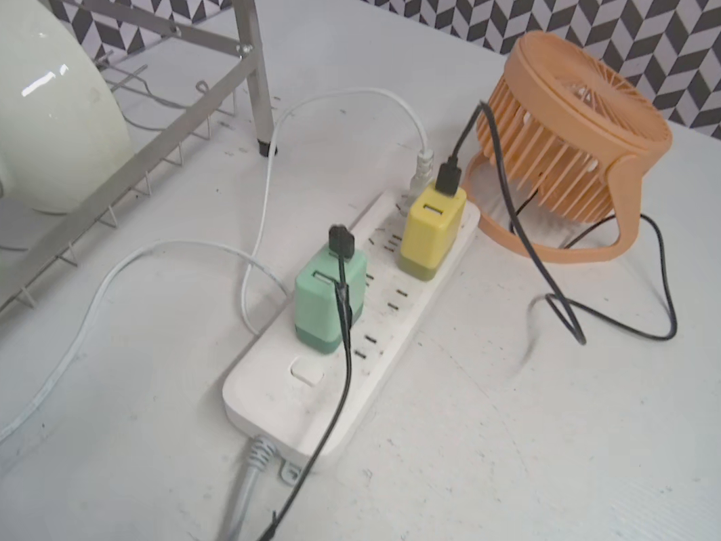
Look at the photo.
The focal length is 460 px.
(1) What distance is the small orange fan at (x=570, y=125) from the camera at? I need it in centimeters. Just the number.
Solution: 32.3
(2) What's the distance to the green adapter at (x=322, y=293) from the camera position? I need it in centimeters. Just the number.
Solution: 23.2
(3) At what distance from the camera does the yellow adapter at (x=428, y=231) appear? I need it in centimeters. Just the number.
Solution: 28.4
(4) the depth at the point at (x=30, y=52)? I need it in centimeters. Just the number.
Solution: 23.9
